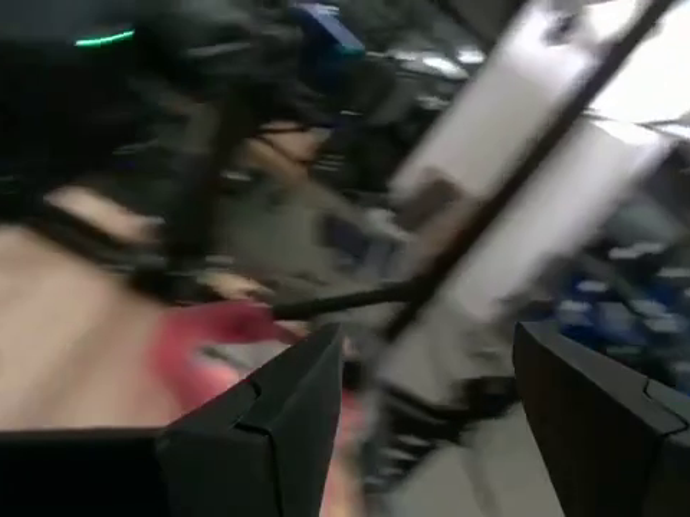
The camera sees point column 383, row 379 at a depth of 28.1 in.
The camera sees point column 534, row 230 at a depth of 162.4 in.
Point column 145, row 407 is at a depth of 22.1 in.
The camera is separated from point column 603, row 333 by 160.2 in.
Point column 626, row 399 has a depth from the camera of 2.5 in.
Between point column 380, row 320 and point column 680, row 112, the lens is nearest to point column 380, row 320.
